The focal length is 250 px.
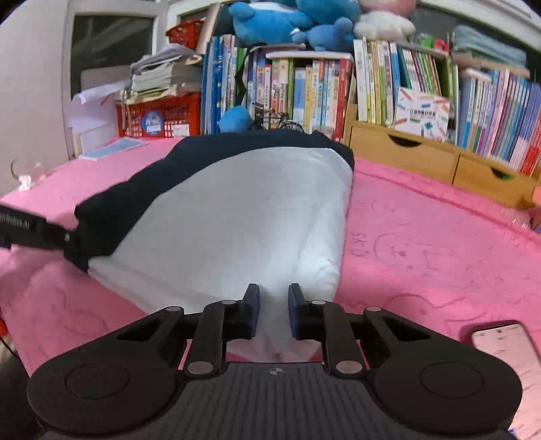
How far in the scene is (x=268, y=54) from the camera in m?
0.478

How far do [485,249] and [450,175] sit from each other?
24.9 centimetres

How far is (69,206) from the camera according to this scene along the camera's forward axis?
28.8 cm

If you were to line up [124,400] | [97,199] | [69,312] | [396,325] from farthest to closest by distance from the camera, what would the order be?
[97,199], [69,312], [396,325], [124,400]

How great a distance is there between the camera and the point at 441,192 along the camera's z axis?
38.3cm

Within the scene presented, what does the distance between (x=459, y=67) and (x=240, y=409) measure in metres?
0.649

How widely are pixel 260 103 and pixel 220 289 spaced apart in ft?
1.762

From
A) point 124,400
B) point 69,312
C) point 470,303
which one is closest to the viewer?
point 124,400

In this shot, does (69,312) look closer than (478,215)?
Yes

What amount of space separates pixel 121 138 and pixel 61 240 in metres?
0.661

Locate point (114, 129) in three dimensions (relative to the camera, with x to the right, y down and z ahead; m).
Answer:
(-0.538, -0.348, 0.673)

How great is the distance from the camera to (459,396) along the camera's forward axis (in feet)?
0.125

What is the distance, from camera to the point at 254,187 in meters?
0.233

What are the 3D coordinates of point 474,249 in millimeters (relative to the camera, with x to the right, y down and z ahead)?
(245, 20, 242)

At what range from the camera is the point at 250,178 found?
243 millimetres

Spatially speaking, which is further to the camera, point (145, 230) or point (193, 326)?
point (145, 230)

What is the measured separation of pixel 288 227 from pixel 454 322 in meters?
0.156

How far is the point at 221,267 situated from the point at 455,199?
1.349 feet

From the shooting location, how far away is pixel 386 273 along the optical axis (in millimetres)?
207

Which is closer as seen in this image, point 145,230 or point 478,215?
point 145,230

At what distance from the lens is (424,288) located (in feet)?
0.619

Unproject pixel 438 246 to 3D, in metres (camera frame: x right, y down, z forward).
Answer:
(0.184, 0.015, 0.245)

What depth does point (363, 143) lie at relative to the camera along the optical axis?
479mm
